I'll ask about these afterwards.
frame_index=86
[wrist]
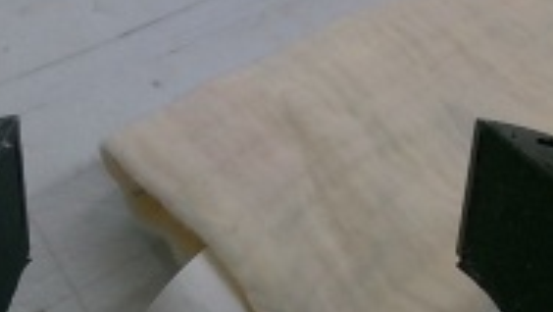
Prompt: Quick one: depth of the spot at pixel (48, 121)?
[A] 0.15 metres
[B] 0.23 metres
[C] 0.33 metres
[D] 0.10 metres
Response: [A]

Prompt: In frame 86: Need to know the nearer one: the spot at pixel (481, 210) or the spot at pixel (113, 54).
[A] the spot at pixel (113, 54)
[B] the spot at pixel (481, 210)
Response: [B]

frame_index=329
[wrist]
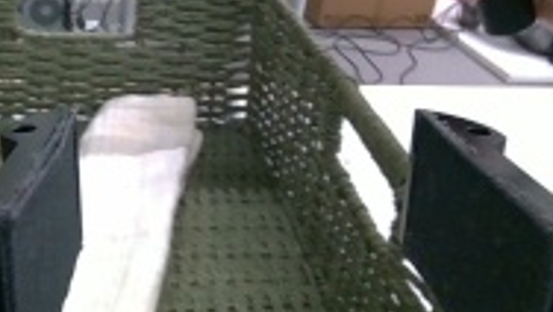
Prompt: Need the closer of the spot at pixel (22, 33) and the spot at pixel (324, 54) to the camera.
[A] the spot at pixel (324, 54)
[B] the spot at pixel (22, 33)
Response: [A]

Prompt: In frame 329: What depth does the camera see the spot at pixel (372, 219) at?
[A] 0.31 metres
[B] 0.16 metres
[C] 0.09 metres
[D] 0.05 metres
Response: [A]

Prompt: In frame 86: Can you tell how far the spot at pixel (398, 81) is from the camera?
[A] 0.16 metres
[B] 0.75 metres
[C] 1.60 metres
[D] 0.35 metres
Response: [A]

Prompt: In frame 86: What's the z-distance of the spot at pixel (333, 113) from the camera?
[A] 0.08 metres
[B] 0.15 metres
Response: [B]

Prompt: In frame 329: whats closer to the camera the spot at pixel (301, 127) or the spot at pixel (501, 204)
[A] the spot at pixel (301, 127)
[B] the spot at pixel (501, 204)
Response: [B]

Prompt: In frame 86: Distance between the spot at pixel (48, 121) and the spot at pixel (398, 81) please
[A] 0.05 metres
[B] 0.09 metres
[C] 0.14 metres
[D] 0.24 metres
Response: [B]

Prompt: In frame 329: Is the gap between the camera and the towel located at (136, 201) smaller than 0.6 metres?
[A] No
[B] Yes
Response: [B]

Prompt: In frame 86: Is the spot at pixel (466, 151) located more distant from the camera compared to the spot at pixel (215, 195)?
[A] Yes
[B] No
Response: [A]

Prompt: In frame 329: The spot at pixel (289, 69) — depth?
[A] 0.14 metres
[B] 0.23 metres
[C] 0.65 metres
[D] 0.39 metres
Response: [D]

